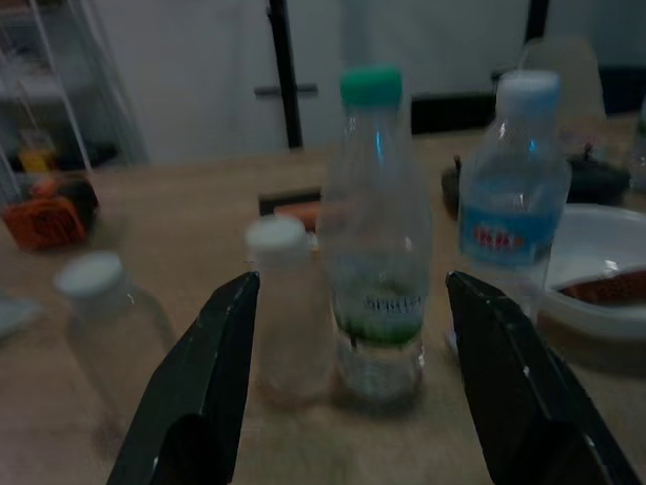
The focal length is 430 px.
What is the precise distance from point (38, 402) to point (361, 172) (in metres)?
0.313

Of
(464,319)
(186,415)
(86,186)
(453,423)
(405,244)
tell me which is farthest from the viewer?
(86,186)

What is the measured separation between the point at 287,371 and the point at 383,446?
0.080 metres

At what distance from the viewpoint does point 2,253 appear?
22.04 inches

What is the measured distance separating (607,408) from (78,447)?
1.180ft

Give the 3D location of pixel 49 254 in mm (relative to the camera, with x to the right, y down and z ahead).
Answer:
(-345, 15, 544)

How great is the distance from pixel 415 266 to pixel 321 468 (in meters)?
0.142

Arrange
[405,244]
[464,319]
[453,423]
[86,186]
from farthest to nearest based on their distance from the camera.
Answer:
[86,186], [453,423], [405,244], [464,319]

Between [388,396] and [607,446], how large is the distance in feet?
0.825

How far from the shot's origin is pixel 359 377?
292 millimetres

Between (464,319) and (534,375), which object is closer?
(534,375)

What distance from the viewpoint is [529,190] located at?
0.781ft

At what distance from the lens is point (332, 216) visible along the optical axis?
0.745 feet

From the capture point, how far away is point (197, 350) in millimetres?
77

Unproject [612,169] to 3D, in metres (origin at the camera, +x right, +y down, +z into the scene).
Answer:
(0.343, -0.087, 0.495)

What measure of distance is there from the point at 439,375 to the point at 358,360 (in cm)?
7.7

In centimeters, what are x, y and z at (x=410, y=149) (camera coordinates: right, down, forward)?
(4.6, -4.8, 22.1)

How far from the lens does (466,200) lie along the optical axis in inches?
10.02

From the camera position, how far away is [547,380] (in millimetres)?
69

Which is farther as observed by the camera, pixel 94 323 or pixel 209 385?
pixel 94 323

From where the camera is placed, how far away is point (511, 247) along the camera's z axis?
255 millimetres

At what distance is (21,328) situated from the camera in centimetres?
41.5
